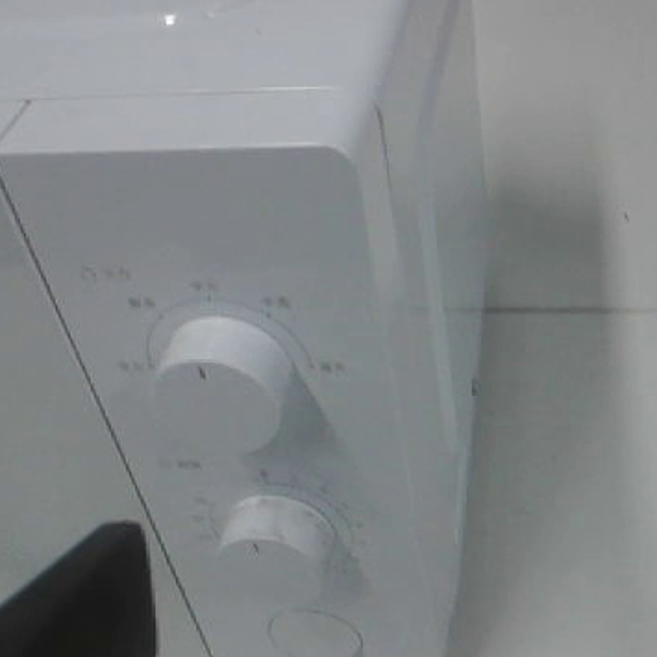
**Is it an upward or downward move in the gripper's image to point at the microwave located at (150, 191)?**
up

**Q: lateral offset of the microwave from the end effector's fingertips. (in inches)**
left: 2.3in

